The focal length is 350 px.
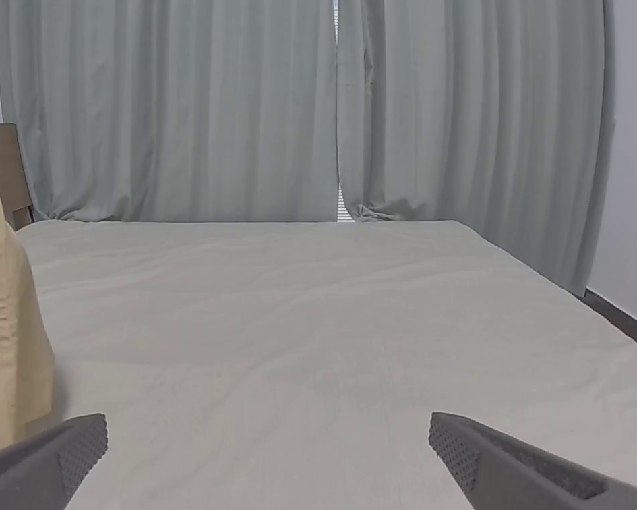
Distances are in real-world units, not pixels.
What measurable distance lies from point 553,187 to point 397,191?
75.6 centimetres

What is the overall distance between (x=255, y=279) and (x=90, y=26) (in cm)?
127.7

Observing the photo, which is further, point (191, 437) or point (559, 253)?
point (559, 253)

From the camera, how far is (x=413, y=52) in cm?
124.6

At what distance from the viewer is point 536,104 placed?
1345 mm

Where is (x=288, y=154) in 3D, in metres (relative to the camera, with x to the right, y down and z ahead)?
(-0.115, -0.410, 1.390)

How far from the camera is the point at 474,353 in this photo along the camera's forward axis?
2.015 feet

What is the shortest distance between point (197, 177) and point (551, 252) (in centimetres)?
169.3

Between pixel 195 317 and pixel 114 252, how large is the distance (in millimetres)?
535

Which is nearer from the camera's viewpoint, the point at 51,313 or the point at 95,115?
the point at 51,313

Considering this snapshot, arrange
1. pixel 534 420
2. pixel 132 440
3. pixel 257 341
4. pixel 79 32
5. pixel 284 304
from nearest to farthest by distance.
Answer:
pixel 132 440 < pixel 534 420 < pixel 257 341 < pixel 284 304 < pixel 79 32

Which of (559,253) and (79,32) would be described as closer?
(79,32)

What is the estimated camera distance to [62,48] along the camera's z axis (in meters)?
1.099

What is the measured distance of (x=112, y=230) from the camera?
1.250m

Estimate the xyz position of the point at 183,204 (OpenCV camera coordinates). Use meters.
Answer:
(-0.580, -0.216, 1.424)

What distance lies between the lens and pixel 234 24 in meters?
1.175

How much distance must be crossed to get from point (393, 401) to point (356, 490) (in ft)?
0.533

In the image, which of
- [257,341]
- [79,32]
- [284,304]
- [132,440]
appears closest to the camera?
[132,440]

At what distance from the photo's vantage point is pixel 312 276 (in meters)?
0.918

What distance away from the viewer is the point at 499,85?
1.339 meters

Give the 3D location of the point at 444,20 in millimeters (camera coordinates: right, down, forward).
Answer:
(531, -920, 1213)

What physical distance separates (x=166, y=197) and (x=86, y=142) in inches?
17.28

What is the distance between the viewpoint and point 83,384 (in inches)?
18.20
